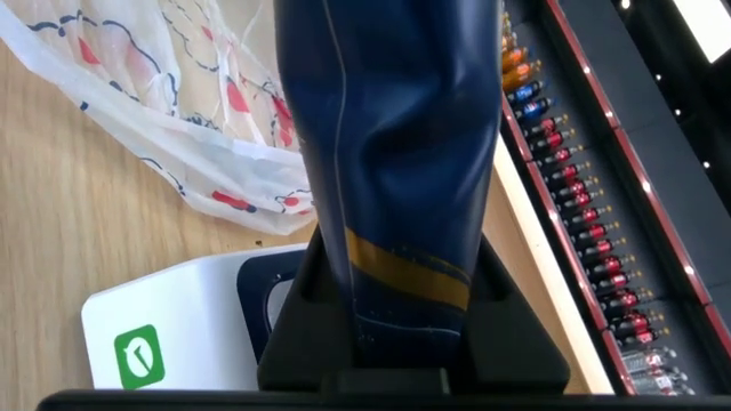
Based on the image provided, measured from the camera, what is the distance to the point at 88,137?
6.40 inches

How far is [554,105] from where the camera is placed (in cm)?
190.7

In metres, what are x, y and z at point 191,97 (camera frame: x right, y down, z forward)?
(-0.110, -0.069, 0.237)

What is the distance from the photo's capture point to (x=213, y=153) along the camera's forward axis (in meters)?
0.206

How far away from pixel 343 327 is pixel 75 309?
0.117 metres

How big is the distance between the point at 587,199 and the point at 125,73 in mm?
1993

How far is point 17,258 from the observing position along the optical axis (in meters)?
0.125

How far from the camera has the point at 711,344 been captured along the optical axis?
1.557 metres

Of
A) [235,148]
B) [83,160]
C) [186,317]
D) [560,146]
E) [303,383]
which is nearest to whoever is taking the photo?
[303,383]

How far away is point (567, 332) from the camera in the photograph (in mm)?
353

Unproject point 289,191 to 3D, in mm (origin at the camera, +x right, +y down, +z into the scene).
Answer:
(-49, -10, 247)

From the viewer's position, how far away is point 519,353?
6.8 cm

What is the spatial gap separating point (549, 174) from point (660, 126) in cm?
58.4

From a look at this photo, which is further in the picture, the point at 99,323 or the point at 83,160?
the point at 83,160

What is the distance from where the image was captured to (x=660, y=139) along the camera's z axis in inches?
70.86

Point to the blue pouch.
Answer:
(388, 160)

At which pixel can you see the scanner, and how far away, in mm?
[195,331], 116 mm

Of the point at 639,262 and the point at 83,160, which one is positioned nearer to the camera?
the point at 83,160

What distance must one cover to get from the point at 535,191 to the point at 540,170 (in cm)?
10.6
